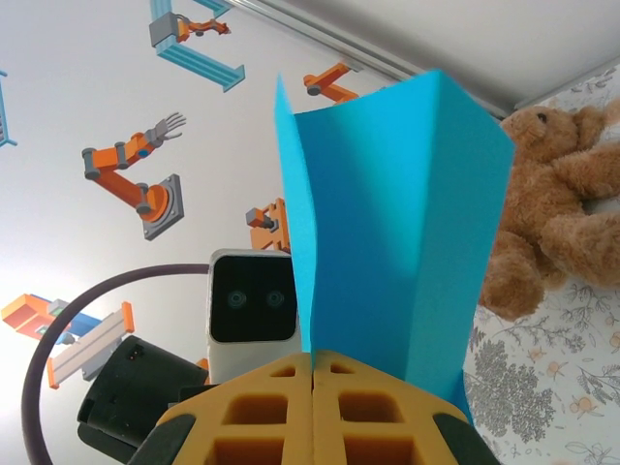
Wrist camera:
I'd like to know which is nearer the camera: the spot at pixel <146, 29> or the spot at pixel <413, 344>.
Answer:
The nearer one is the spot at pixel <413, 344>.
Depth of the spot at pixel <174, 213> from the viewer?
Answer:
The camera is 26.2 inches from the spot at pixel <174, 213>.
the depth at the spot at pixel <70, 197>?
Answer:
It's roughly 25.2 inches from the lens.
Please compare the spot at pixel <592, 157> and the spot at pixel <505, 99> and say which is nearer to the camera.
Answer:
The spot at pixel <592, 157> is closer to the camera.
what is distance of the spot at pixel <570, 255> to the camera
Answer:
It's roughly 13.1 inches from the lens.
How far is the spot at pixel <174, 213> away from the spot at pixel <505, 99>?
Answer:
Best guess: 26.2 inches.
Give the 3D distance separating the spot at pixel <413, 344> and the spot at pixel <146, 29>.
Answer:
roughly 29.5 inches
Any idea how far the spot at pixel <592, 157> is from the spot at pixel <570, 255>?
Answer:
roughly 5.1 inches
